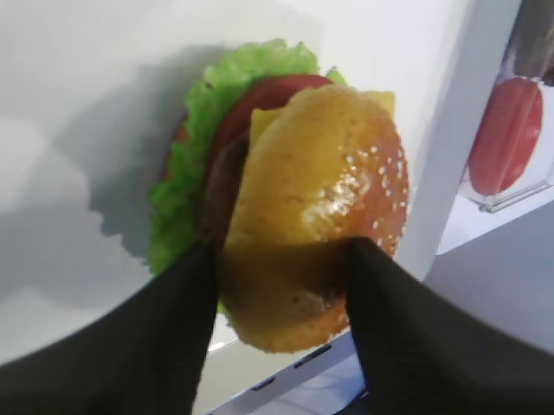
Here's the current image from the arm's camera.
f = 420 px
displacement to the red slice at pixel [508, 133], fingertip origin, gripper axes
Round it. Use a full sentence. Seen from the gripper's frame, the fingertips reach the red slice at pixel [508, 133] by moving 6 inches to the right, 0 inches up and 6 inches forward.
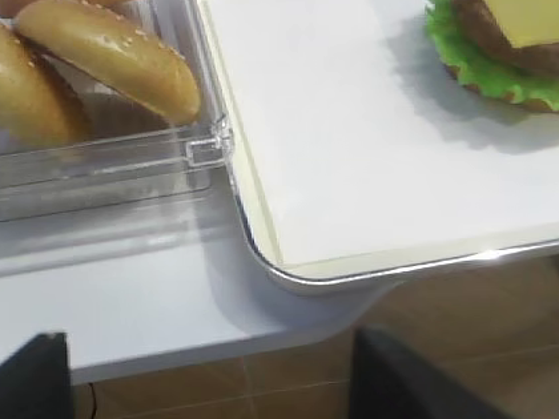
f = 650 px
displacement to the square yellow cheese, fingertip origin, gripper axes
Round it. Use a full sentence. Seen from the gripper's frame, the fingertips reach the square yellow cheese by moving 6 inches to the right, 3 inches up and 8 inches forward.
